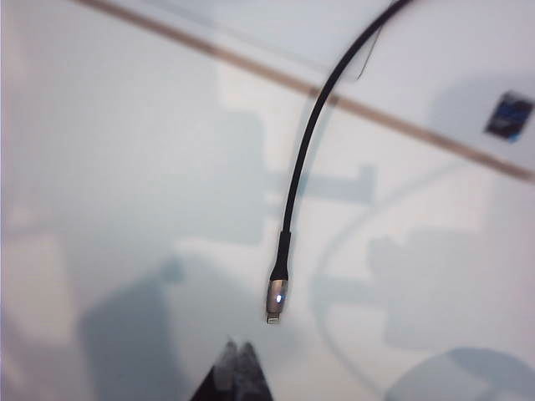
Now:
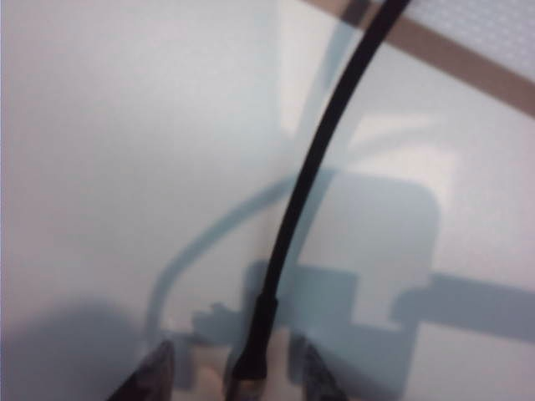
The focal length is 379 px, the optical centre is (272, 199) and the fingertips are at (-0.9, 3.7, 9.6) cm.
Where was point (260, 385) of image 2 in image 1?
[285, 283]
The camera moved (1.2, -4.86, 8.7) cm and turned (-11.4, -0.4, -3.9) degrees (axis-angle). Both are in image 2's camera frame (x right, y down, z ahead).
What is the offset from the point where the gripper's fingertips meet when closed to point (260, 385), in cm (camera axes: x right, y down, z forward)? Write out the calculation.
Match in image 1: (285, 283)
Lens distortion: small
Without the rotation = (285, 283) rotated by (11.4, 0.4, 3.9) degrees = (284, 207)
Parallax in y = 207 - 385 = -178 px
Pixels from centre = 207 - 199 = 8 px
Depth = (focal length * move down - pixels from centre * move ahead) / parallax = (379 * (-4.86) - 8 * 8.7) / (-178) = (-1841.94 - 69.6) / (-178) = -1911.54 / (-178) = 10.7 cm
Right of the camera = (x - centre x) * depth / focal length = (260 - 272) * 10.7 / 379 = -0.3 cm
Down from the camera = (y - centre y) * depth / focal length = (385 - 199) * 10.7 / 379 = 5.3 cm
Offset = (right, down, depth) - fingertips = (-0.3, 5.3, 10.7) - (-0.9, 3.7, 9.6) = (0.6, 1.6, 1.1) cm
Between the fingers? no
